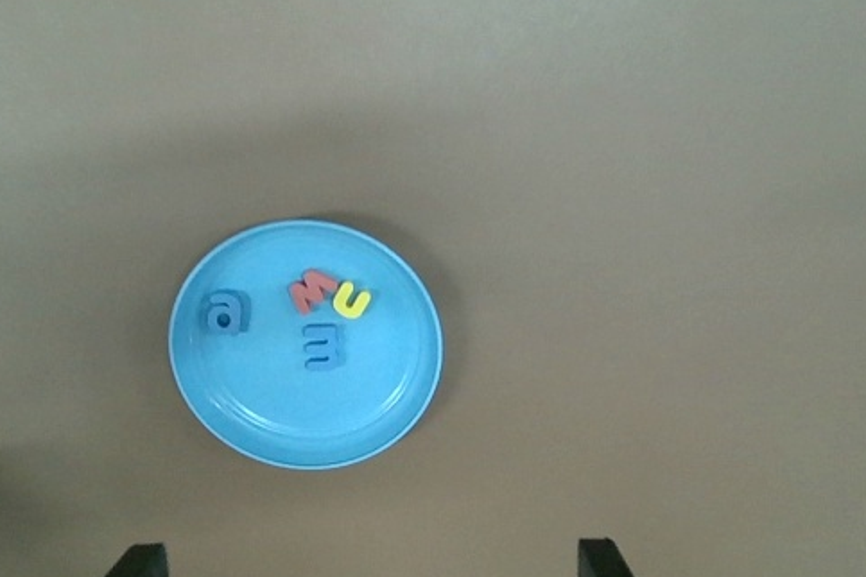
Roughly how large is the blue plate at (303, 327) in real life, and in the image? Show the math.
Actual span ≈ 19.6 cm
Opposite edges: (171, 344), (441, 344)
Apparent span = 441 - 171 = 270 px
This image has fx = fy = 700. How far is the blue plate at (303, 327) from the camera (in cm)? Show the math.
Distance from the camera = focal length × actual span / apparent span = 700 × 19.6 / 270 = 50.8 cm
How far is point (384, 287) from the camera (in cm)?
50.6
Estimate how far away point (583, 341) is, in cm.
53.1
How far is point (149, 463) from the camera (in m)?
0.56
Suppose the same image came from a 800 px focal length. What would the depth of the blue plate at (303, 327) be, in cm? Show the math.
Distance from the camera = focal length × actual span / apparent span = 800 × 19.6 / 270 = 58.1 cm
